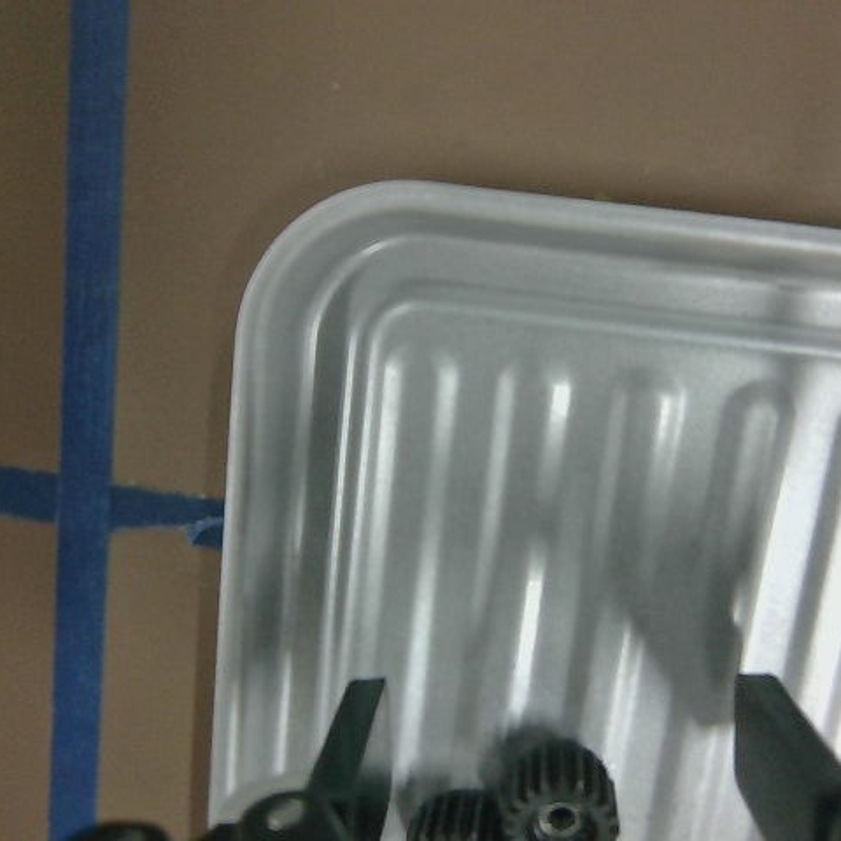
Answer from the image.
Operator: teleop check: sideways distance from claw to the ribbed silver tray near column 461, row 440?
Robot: Left by 1.9 centimeters.
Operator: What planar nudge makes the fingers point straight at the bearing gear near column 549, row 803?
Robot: Left by 0.3 centimeters, down by 1.1 centimeters.
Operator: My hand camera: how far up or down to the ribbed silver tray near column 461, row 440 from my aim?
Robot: Up by 5.5 centimeters.
